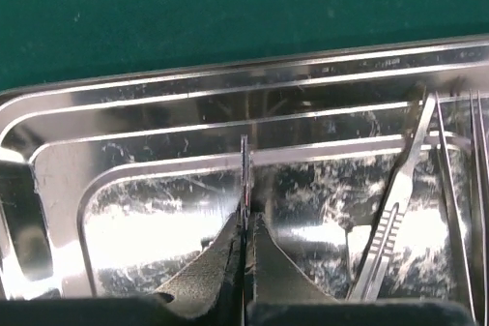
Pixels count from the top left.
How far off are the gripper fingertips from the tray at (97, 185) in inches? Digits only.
2.5
